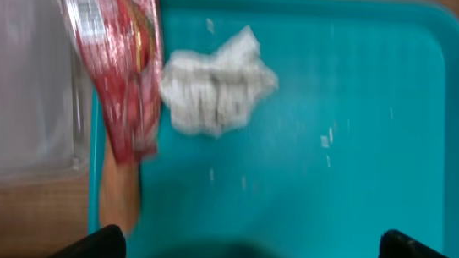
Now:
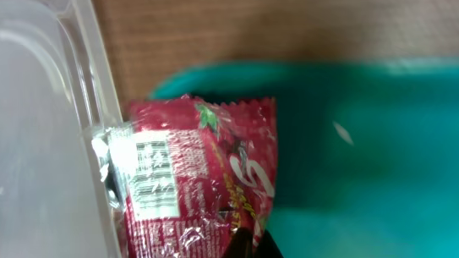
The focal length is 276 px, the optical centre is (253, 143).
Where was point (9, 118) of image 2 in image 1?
[2, 19]
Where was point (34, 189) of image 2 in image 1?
[11, 69]
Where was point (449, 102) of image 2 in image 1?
[253, 17]
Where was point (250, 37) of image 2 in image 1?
out of view
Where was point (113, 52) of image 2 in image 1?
out of view
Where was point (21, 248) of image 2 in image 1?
out of view
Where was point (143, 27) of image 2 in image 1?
out of view
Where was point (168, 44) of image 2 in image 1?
out of view
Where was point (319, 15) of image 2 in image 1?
out of view
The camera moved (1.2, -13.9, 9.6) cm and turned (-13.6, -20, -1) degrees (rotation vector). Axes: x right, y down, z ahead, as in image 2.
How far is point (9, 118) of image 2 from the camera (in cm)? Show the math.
Same point in image 1: (2, 19)
Lens distortion: small
Corrected for the turn = (2, 19) rotated by (13.6, 20, 1) degrees = (123, -35)
Parallax in y = -35 − 118 = -153 px
Pixels from centre = -35 − 143 = -178 px
Depth = (focal length × move down − pixels from centre × move ahead) / parallax = (276 × (-13.9) − (-178) × 9.6) / (-153) = (-3836.4 − (-1708.8)) / (-153) = -2127.6 / (-153) = 13.9 cm
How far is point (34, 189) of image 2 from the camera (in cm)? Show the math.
Same point in image 1: (11, 69)
Lens distortion: small
Corrected for the turn = (11, 69) rotated by (13.6, 20, 1) degrees = (135, 13)
Parallax in y = 13 − 189 = -176 px
Pixels from centre = 13 − 143 = -130 px
Depth = (focal length × move down − pixels from centre × move ahead) / parallax = (276 × (-13.9) − (-130) × 9.6) / (-176) = (-3836.4 − (-1248)) / (-176) = -2588.4 / (-176) = 14.7 cm
